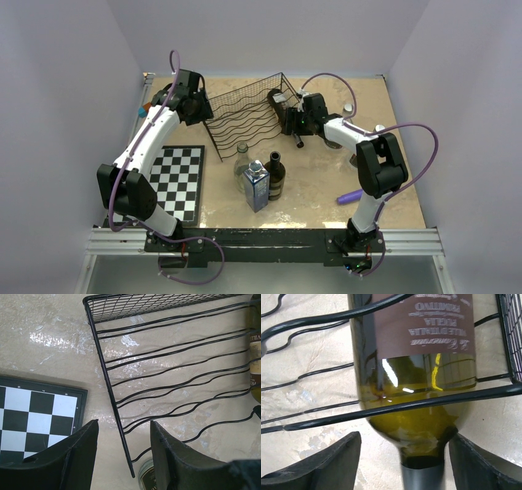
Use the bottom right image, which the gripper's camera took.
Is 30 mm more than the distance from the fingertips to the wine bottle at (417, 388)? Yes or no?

No.

